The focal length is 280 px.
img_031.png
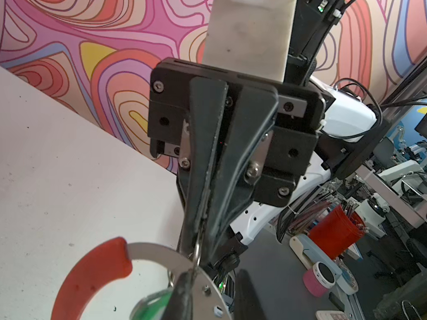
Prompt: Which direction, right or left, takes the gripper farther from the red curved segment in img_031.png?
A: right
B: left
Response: A: right

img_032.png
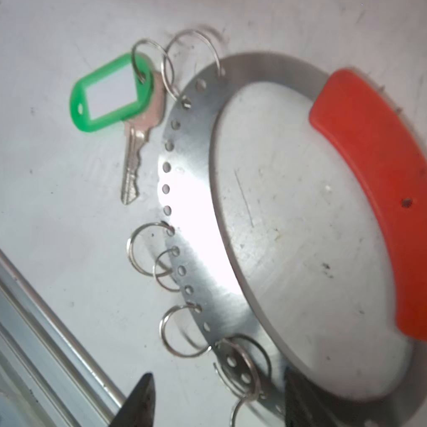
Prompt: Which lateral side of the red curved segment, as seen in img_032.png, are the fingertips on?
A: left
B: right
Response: A: left

